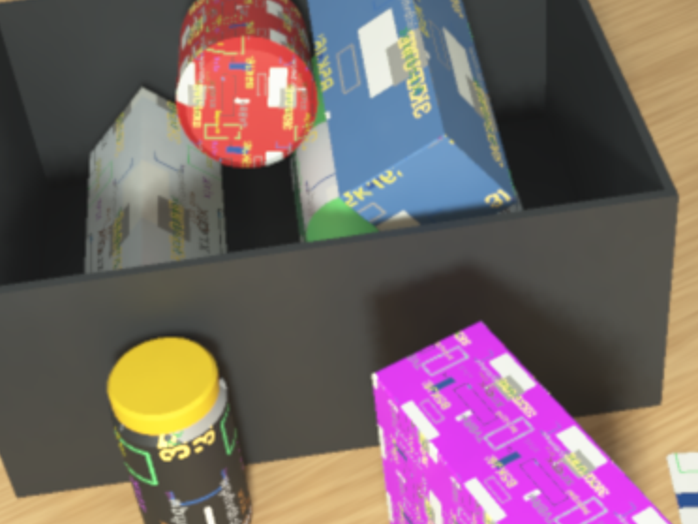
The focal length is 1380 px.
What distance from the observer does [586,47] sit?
88.3cm

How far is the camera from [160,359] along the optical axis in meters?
0.741

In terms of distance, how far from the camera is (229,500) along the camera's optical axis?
774 mm

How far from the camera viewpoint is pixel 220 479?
75.8 cm

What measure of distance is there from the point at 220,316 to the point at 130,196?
18.1 centimetres

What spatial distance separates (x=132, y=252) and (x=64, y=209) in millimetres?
197

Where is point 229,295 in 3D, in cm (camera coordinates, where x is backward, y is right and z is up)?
(-75.1, -6.5, -1.8)

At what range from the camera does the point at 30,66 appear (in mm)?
981

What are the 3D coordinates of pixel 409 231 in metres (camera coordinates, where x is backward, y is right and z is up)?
(-0.737, 0.033, 0.016)

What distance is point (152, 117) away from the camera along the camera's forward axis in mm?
963

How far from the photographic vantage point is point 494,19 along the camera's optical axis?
1.000 meters

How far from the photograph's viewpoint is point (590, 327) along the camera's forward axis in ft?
2.625

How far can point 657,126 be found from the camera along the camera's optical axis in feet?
3.449

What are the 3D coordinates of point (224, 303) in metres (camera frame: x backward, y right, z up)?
(-0.754, -0.068, -0.023)

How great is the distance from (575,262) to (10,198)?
385 mm
